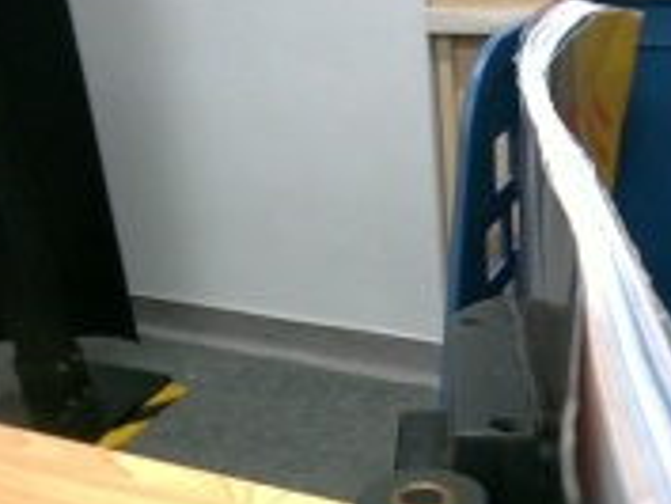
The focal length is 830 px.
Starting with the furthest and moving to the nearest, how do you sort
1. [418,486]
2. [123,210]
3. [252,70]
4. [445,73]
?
[123,210] → [252,70] → [445,73] → [418,486]

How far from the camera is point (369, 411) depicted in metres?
1.581

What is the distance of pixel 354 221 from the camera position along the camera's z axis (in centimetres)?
161.4

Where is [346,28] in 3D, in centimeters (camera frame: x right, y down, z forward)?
(2.6, -38.1, 145.6)

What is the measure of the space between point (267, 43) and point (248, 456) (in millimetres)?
742

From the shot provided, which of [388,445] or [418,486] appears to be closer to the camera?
[418,486]

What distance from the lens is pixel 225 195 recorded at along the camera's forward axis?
1.729 m

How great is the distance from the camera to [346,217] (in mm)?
1618

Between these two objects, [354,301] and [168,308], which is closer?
[354,301]

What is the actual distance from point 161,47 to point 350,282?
56.9 cm

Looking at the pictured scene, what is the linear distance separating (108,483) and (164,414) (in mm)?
1204

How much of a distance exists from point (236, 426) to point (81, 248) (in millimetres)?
435

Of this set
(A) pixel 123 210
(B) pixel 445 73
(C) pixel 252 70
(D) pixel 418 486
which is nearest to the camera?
(D) pixel 418 486

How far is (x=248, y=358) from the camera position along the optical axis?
1.824 meters

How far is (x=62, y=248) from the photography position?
1610mm

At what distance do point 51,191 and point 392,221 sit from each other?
60.9cm

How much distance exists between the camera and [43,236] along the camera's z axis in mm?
1600

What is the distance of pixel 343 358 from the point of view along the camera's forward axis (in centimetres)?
175.5

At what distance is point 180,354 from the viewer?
188.7cm

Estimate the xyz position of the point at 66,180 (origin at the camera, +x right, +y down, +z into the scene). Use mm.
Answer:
(-463, -122, 1545)

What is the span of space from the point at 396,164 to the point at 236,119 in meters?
0.330

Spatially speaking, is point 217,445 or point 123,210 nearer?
point 217,445

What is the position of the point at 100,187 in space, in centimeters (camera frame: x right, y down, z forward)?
(-40.3, -10.9, 153.0)
